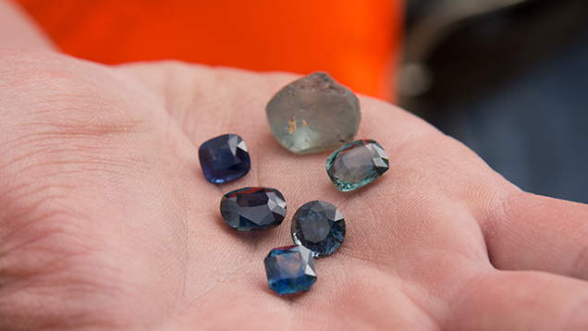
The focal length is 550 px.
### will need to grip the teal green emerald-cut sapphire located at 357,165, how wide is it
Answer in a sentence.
The real-world width of the teal green emerald-cut sapphire located at 357,165 is close to 0.3 inches.

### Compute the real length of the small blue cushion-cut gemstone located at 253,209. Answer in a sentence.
The actual length of the small blue cushion-cut gemstone located at 253,209 is close to 0.4 inches.

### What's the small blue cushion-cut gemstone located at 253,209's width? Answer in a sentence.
The small blue cushion-cut gemstone located at 253,209 measures 0.3 inches across.

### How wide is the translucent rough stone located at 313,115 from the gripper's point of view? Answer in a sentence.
A gripper closing on the translucent rough stone located at 313,115 needs an opening of about 0.7 inches.

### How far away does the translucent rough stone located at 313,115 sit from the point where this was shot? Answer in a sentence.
The camera is separated from the translucent rough stone located at 313,115 by 4.1 inches.

